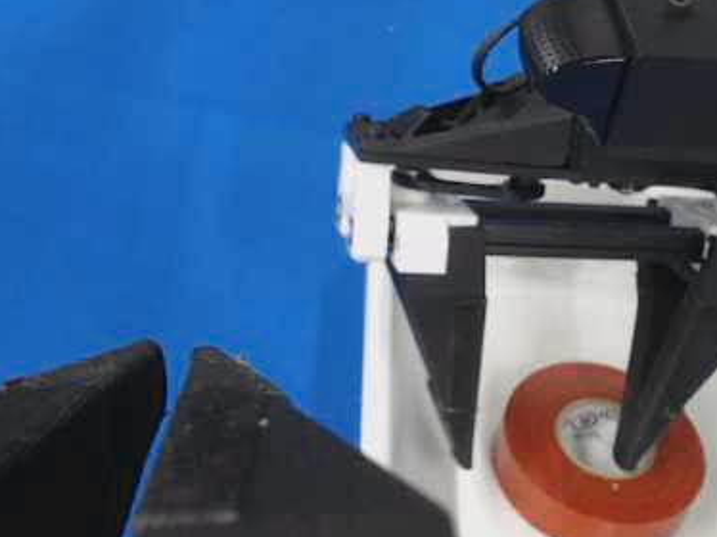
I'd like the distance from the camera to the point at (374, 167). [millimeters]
approx. 338 mm
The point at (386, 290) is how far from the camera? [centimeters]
approx. 44.0 cm
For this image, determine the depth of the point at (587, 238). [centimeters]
approx. 35.3 cm
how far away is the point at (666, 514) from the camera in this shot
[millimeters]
approx. 395 mm
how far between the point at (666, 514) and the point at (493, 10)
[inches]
approx. 13.0 in
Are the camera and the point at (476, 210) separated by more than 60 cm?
no
